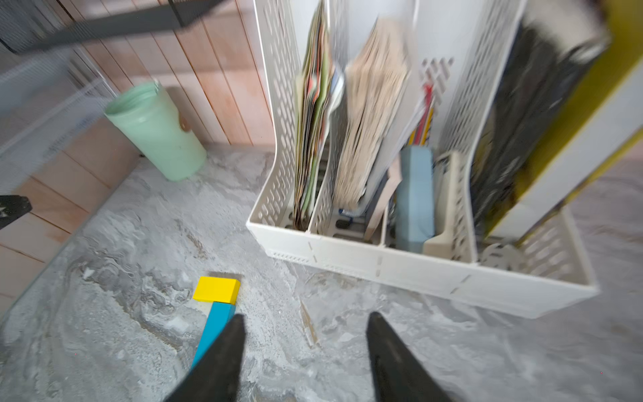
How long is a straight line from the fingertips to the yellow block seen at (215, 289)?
10.9 inches.

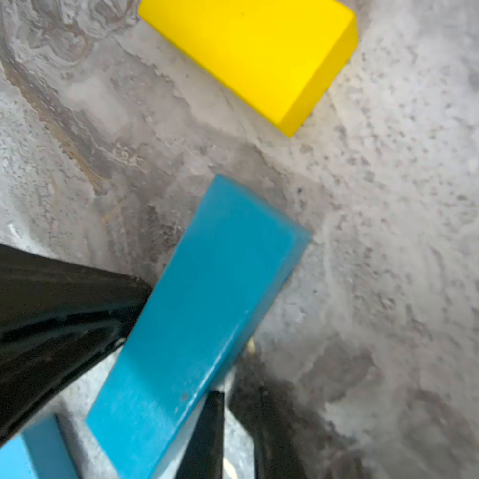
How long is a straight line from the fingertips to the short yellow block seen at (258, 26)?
3.9 inches.

